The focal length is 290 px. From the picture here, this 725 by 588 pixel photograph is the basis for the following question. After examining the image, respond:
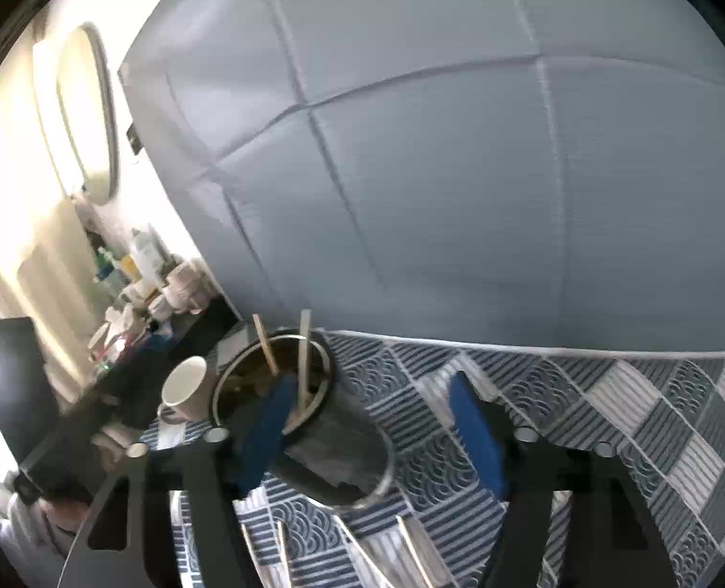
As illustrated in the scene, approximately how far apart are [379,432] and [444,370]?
5.08 inches

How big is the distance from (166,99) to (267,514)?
56.9cm

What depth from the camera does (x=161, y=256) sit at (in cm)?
58.7

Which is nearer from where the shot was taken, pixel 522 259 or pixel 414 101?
pixel 414 101

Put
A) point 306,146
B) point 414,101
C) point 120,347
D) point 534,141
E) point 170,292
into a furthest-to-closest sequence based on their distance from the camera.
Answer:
point 170,292, point 120,347, point 306,146, point 414,101, point 534,141

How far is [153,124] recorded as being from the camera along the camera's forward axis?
332mm

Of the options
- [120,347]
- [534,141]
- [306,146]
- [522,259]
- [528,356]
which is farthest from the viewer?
[120,347]

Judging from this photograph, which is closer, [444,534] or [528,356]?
[444,534]

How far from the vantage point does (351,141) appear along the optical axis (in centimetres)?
24.3

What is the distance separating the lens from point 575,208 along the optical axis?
0.188m

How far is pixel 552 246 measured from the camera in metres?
0.220

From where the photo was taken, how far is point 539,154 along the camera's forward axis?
0.583ft

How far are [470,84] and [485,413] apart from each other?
8.57 inches

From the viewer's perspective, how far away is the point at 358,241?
32.1cm

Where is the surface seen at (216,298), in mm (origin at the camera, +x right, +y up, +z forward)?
(-312, -8, 570)

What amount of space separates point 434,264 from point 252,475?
0.870 ft

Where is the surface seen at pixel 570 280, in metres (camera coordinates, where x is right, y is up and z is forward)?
(0.200, 0.015, 0.230)

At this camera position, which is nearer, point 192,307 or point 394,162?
point 394,162

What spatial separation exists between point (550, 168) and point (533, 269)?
10.2cm

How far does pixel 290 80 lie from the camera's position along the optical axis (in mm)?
221

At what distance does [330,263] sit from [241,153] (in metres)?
0.181

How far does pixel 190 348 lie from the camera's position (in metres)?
0.512

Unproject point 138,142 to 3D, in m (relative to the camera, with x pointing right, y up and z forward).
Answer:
(-0.431, 0.297, 0.382)
